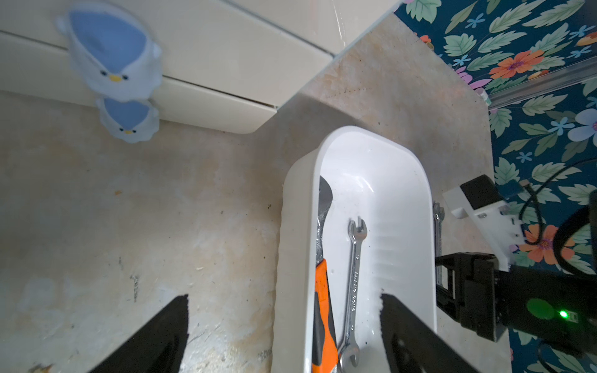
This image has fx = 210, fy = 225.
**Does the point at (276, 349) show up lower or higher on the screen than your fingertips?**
Lower

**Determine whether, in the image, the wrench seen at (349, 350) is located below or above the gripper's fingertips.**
Below

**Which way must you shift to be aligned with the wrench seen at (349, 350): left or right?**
Right

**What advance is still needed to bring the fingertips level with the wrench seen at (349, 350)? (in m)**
0.057 m

